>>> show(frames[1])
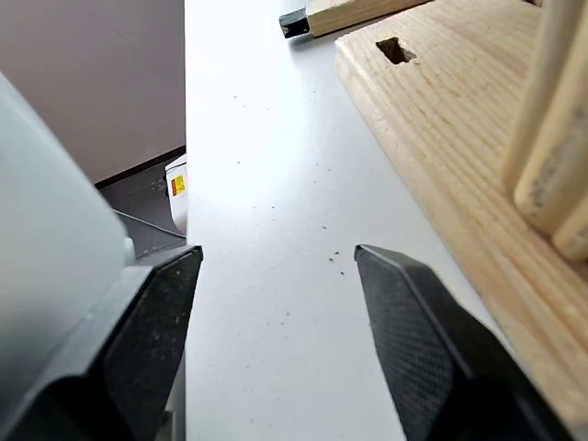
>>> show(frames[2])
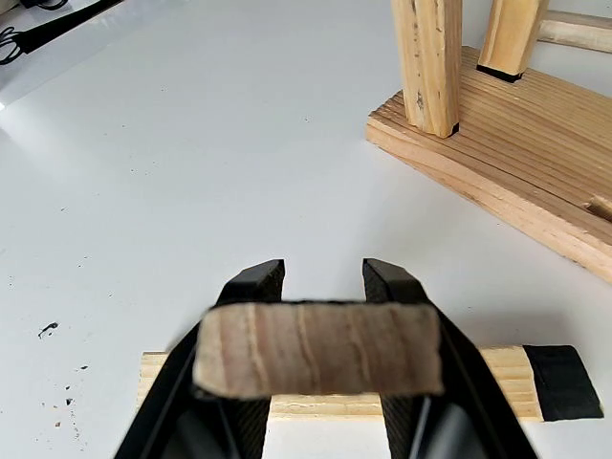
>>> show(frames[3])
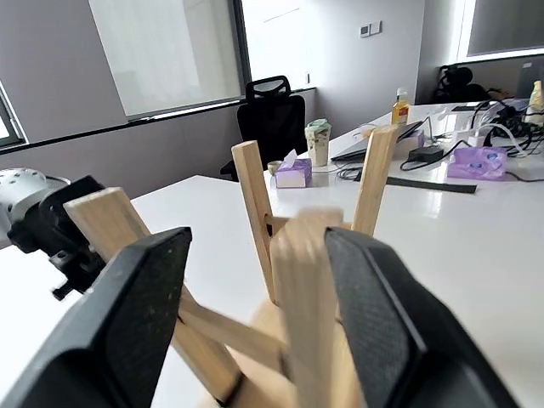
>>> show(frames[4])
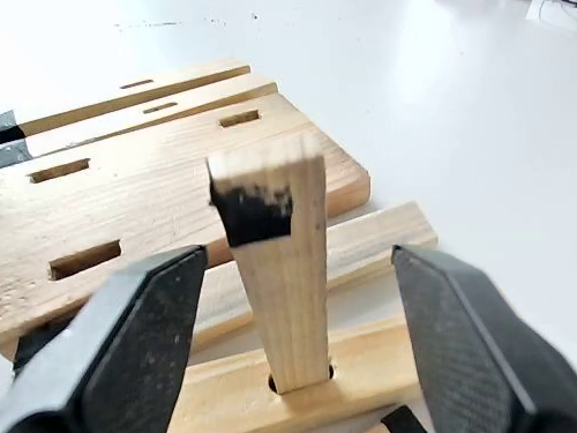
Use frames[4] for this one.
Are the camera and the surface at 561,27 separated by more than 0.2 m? Yes
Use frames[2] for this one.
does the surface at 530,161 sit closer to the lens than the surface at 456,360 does No
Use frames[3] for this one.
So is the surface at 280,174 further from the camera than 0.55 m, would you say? Yes
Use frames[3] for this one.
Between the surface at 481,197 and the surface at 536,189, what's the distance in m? 0.120 m
